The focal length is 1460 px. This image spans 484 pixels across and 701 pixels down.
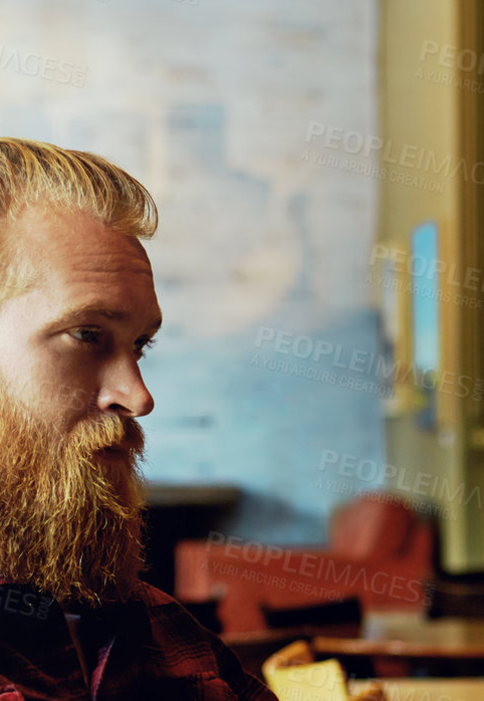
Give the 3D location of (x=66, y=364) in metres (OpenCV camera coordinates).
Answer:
(-0.17, 0.01, 1.38)

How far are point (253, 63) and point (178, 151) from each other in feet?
2.38

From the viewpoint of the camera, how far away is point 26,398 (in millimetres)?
1379

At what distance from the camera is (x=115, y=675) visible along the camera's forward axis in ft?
4.40

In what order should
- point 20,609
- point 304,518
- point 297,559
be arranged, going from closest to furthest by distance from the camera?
point 20,609 → point 297,559 → point 304,518

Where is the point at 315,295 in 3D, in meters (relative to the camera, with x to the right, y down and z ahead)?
(0.44, -0.33, 8.95)

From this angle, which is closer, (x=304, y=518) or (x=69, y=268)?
(x=69, y=268)

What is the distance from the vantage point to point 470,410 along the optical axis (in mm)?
6668

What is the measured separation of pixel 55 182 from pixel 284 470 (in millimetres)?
7419

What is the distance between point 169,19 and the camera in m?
9.05

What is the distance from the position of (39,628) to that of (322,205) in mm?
7763

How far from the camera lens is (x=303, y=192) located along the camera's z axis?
9000 millimetres

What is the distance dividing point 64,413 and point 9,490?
9 centimetres

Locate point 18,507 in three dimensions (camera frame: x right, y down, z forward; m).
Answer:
(-0.21, 0.15, 1.36)

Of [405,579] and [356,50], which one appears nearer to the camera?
[405,579]

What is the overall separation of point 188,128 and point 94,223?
25.1 feet

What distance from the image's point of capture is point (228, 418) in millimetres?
8812

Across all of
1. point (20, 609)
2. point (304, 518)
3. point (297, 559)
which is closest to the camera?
point (20, 609)

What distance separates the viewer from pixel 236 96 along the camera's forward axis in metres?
9.03

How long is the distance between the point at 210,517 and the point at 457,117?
9.67 feet

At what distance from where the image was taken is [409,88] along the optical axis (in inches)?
320

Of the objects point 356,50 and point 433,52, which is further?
point 356,50

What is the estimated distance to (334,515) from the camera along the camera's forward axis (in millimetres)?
7990
